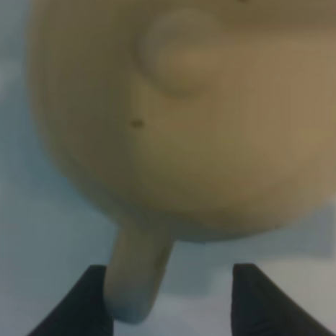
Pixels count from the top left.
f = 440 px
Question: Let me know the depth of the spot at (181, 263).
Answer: That's 0.180 m.

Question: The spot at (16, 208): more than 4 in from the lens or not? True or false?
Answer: True

